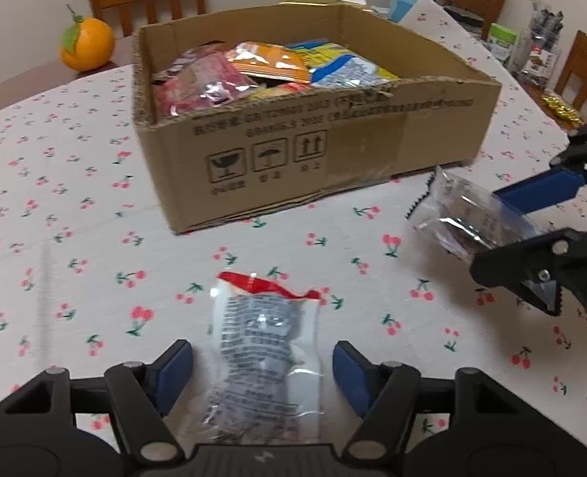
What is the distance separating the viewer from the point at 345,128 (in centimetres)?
19.3

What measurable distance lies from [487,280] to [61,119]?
0.396 metres

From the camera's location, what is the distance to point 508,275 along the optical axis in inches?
5.12

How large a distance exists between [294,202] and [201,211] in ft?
0.196

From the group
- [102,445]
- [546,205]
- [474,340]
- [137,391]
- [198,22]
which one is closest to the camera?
[102,445]

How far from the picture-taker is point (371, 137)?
0.207m

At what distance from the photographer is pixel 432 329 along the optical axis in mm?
174

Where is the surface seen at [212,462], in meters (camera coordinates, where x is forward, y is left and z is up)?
(0.049, 0.013, -0.037)

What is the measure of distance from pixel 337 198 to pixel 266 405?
0.142m

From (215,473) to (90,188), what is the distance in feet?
0.795

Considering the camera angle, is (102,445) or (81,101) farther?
(81,101)

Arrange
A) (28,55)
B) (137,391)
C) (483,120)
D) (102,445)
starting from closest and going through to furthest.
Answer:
(102,445)
(137,391)
(483,120)
(28,55)

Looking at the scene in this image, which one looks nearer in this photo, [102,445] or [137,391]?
[102,445]

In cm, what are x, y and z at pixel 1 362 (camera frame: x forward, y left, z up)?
(13.9, 16.3, -6.7)

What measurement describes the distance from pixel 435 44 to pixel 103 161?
304 millimetres

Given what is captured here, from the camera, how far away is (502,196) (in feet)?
0.550

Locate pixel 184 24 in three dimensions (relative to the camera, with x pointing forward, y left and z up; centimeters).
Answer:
(31.7, 11.1, 23.2)

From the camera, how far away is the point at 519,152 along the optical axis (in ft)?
0.997

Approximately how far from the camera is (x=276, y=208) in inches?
8.68

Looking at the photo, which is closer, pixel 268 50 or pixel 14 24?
pixel 268 50

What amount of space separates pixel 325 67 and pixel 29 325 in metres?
0.299

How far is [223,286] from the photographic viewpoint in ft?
0.571

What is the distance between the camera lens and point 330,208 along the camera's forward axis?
0.227 metres
